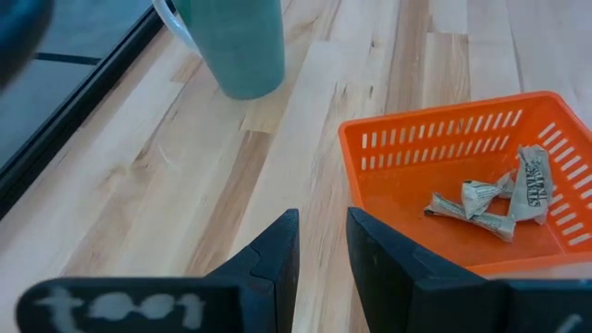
Any idea how far point (278, 189) is from point (43, 215)? In cm, please. Reply in plain English. Estimated: 21.6 centimetres.
which one closer to camera, point (487, 14) or point (435, 151)? Reply in plain English. Closer: point (435, 151)
Depth of point (535, 43) from the viewer? In cm, please. Reply in plain English. Its depth is about 31.1 centimetres.
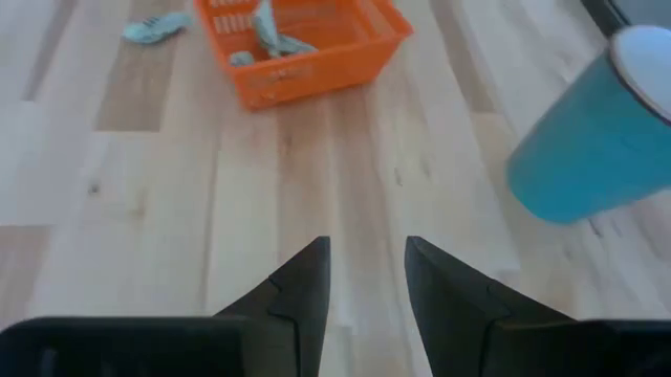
Any idea how far point (268, 310) is from point (70, 142)? In cm, please. Reply in plain English. Estimated: 25.6 centimetres.
Depth of point (186, 133) from the viewer? In cm, please. Reply in plain English. Its depth is about 25.6 centimetres.
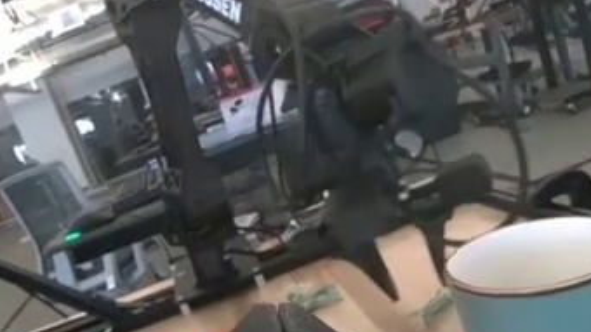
Any idea how far point (68, 82) is from point (577, 205)? In cm, please. Reply in plain English. Estimated: 388.7 centimetres.
Depth of point (273, 68) from the viewer? In cm, please. Reply in plain English. Its depth is about 49.4 centimetres.
